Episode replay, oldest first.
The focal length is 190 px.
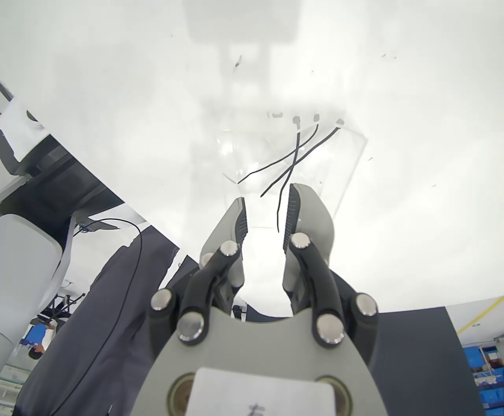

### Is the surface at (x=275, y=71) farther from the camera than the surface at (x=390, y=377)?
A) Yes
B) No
B)

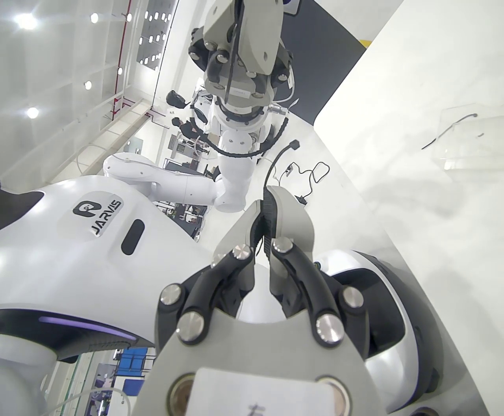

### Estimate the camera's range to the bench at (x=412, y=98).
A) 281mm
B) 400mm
B)

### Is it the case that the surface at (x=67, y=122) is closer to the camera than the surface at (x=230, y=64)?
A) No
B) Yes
A)

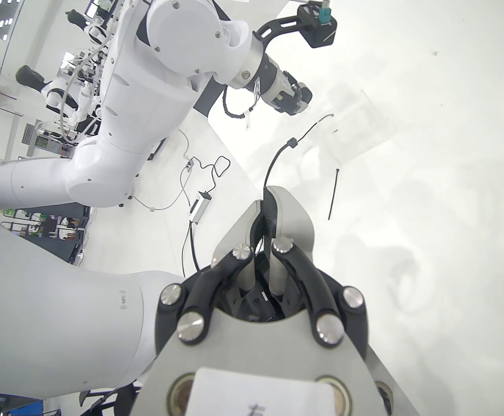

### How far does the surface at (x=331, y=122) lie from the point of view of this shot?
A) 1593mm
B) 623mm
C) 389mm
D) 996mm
C)

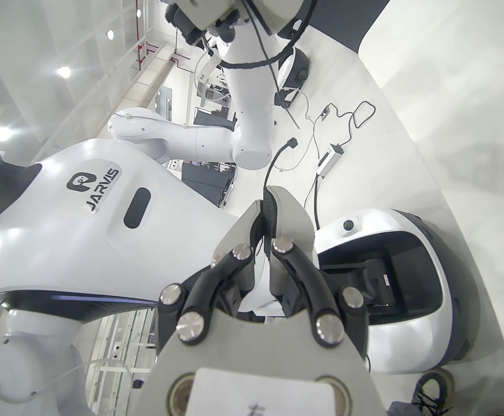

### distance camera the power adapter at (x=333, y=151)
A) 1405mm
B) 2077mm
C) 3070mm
A)

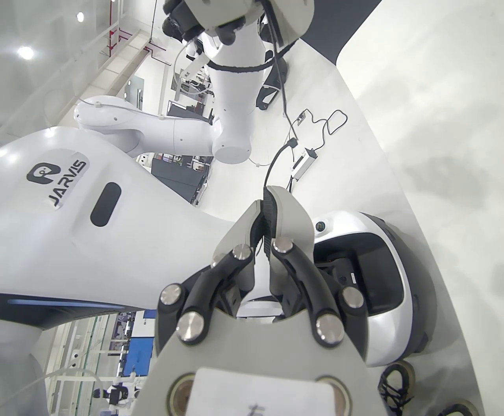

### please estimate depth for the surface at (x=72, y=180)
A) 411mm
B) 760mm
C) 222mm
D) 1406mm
C)

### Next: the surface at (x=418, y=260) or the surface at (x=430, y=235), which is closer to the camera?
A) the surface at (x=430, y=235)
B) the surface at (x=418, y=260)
A)

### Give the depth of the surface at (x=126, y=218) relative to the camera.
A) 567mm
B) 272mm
B)

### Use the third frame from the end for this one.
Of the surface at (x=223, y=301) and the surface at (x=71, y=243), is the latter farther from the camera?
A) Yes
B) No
A)

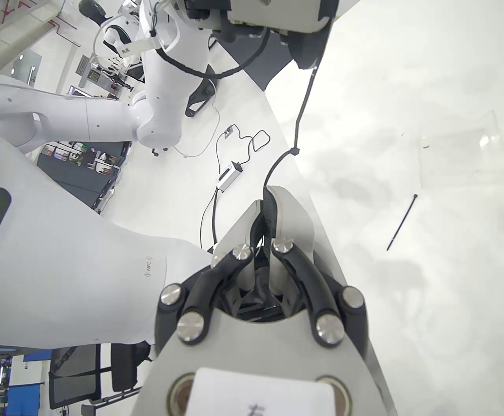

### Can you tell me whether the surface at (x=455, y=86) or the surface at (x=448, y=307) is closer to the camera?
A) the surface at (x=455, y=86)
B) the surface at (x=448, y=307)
B)

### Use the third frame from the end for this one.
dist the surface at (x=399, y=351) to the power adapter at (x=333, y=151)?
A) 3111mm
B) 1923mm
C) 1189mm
C)

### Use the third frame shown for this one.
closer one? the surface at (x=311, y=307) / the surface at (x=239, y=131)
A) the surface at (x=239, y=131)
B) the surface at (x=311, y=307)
B)

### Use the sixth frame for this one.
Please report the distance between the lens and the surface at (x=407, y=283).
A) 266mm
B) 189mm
A)

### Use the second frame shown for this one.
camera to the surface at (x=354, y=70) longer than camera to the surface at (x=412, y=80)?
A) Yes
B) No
A)

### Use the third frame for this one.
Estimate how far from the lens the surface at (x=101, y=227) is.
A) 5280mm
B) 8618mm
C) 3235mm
C)

